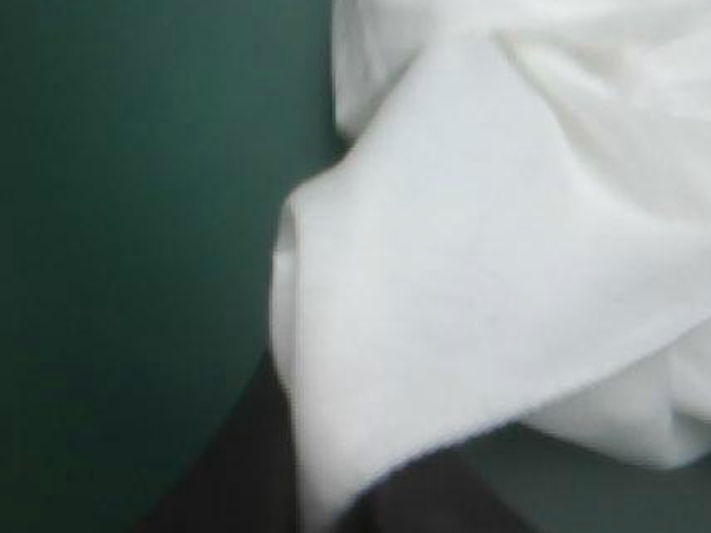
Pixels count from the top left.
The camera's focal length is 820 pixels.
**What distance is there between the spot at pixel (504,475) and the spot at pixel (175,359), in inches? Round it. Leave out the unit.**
4

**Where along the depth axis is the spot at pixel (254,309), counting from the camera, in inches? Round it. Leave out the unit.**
10

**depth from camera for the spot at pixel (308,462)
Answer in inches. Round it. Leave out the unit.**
4

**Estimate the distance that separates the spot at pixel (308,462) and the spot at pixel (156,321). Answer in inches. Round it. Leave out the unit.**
7

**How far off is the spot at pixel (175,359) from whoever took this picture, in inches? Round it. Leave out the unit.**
10

